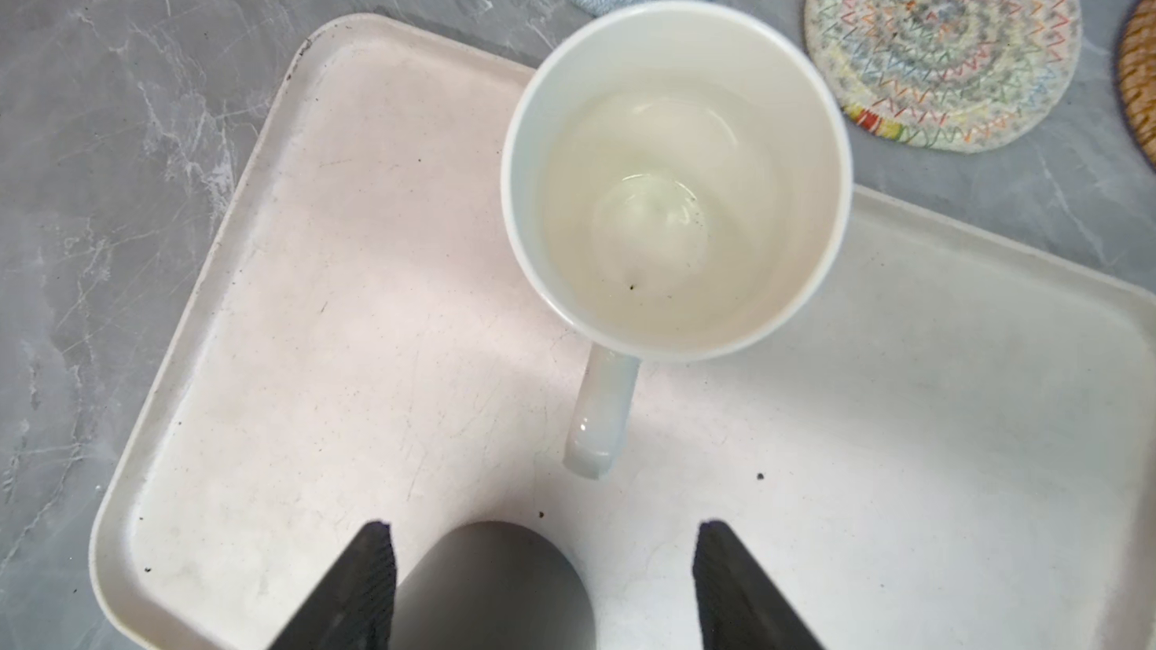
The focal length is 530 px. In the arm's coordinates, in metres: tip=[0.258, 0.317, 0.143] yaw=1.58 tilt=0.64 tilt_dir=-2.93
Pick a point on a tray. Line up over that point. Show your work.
Tray: at (273, 443)
Spot straight below the gripper: (571, 483)
Gap right in the image ≈ -0.140 m
Gap up in the image ≈ -0.009 m (as if seen from straight overhead; perspective puts the point's pixel above the landing spot)
Image right, in the arm's axes = (cos(yaw), sin(yaw)) = (cos(1.58), sin(1.58)) = (-0.009, 1.000)
Image up, in the arm's axes = (-sin(yaw), cos(yaw)) = (-1.000, -0.009)
Move = gap right * image right + gap up * image up = -0.140 * (-0.009, 1.000) + (-0.009) * (-1.000, -0.009) = (0.010, -0.140) m
Target = tip + move = (0.258, 0.317) + (0.010, -0.140) = (0.268, 0.177) m
Length of the move = sqrt(0.010^2 + (-0.140)^2) = 0.140 m
Lined up before moving (within 0.02 m)? 0.140 >= 0.02, so no
